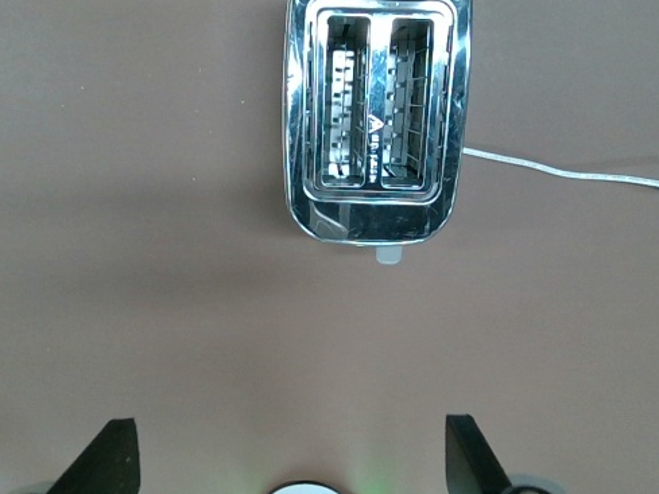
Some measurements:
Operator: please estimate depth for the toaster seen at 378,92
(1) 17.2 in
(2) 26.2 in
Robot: (1)
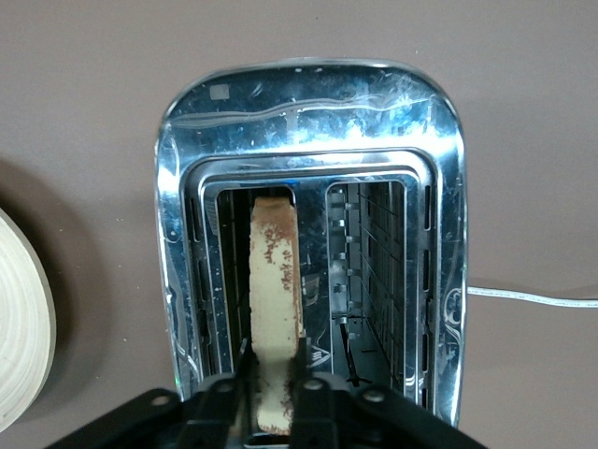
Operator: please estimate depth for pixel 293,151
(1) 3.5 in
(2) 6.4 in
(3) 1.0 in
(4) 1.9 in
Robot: (2)
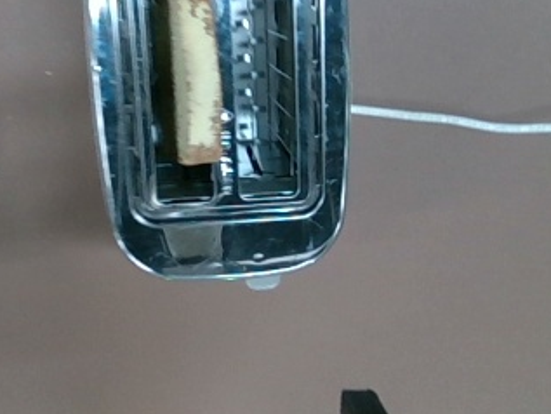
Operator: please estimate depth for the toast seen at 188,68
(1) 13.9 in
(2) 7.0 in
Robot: (1)
